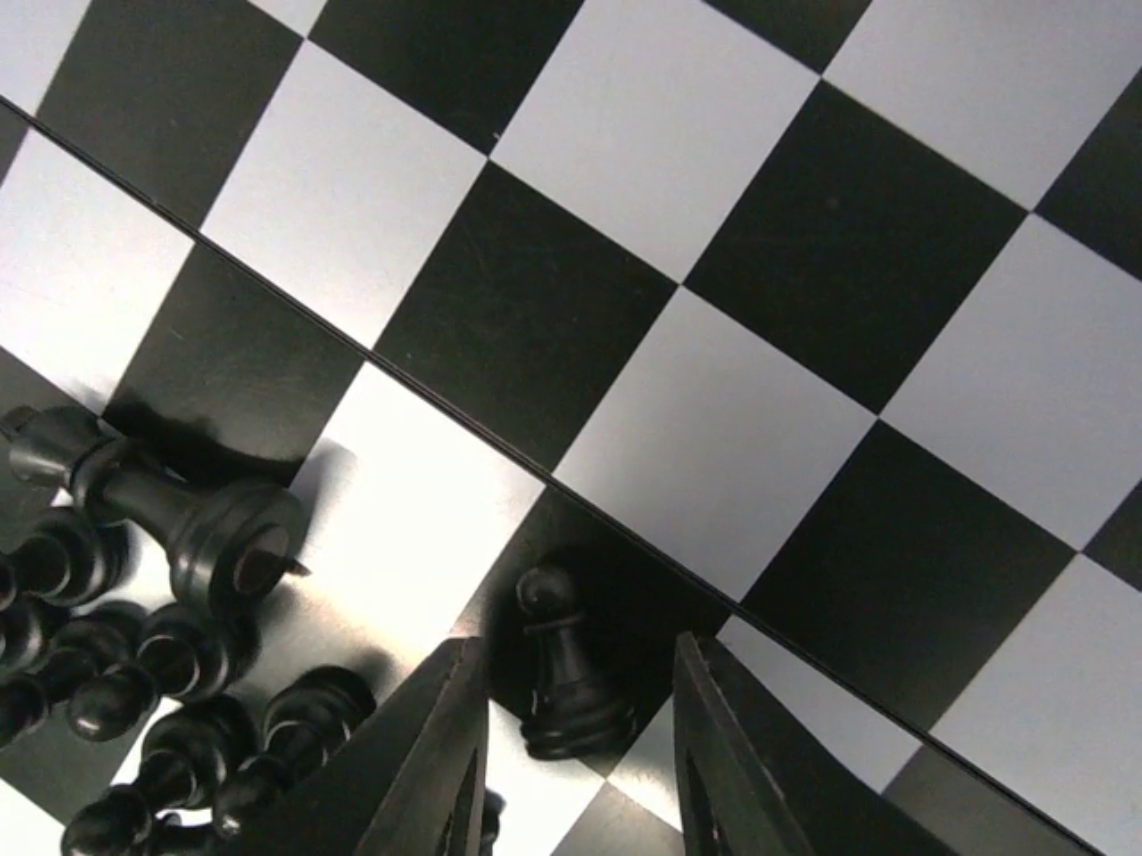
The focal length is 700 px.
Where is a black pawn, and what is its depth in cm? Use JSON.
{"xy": [580, 717], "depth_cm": 9.3}
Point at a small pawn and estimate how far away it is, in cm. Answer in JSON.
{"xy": [191, 655], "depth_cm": 9.9}
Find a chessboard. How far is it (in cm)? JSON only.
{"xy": [732, 307], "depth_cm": 9.3}
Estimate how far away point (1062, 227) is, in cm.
8.7
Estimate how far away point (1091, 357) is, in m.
0.09
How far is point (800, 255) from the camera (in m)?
0.09
